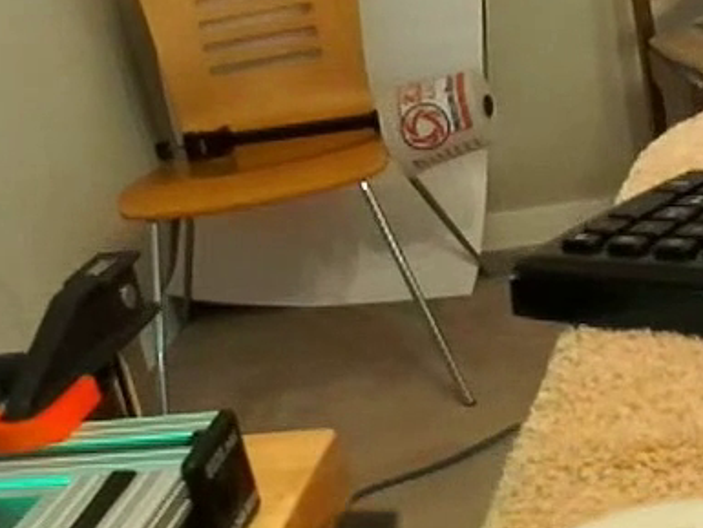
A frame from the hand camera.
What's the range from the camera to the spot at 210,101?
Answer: 2.50 m
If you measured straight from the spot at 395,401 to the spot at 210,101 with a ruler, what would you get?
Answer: 0.67 m
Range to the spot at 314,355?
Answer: 2.48 m
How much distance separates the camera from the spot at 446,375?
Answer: 2.27 m
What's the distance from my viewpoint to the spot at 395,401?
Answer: 2.23 m
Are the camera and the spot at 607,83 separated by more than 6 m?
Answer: Nope
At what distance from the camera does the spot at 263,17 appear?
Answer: 2.47 m
